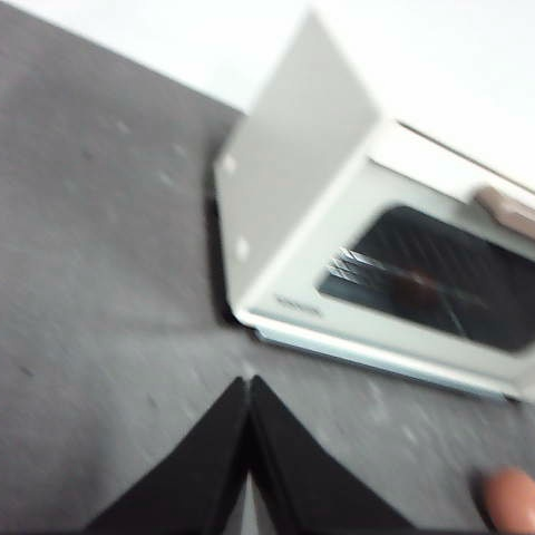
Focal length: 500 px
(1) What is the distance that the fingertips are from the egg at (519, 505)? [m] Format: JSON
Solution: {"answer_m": 0.353}
